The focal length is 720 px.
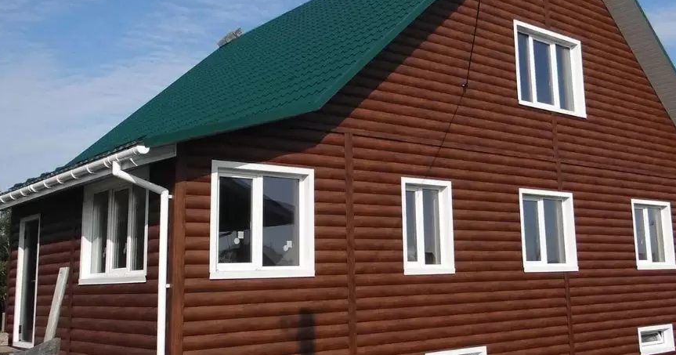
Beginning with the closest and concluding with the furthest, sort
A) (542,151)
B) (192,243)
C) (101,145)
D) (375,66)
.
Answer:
(192,243), (375,66), (542,151), (101,145)

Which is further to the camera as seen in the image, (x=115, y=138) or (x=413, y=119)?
(x=115, y=138)

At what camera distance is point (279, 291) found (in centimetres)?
799

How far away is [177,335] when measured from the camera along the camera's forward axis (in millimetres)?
7271

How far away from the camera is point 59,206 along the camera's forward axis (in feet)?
34.5

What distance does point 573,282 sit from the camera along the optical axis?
11.2 meters

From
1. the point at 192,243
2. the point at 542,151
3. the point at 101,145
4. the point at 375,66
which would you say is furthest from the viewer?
the point at 101,145

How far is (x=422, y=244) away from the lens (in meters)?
9.50

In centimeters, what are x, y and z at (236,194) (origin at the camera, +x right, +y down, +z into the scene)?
(-111, 19, 801)

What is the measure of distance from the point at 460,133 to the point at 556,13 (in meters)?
3.57

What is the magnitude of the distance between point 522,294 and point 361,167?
340 centimetres

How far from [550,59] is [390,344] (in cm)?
588

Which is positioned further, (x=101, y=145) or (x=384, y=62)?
(x=101, y=145)

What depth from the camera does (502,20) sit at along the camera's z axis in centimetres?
1104

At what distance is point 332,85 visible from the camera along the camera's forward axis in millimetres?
7912

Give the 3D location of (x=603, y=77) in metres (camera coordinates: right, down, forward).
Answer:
(4.80, -1.81, 12.62)

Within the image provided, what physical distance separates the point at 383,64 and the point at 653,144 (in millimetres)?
6902

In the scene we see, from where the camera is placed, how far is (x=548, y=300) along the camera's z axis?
10.8 m

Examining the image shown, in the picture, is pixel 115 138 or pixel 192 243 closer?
pixel 192 243

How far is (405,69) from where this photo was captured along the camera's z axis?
31.4ft

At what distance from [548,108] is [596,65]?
1888mm

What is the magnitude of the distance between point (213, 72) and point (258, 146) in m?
5.07

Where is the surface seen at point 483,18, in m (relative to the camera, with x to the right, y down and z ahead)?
(2.22, -2.42, 10.74)
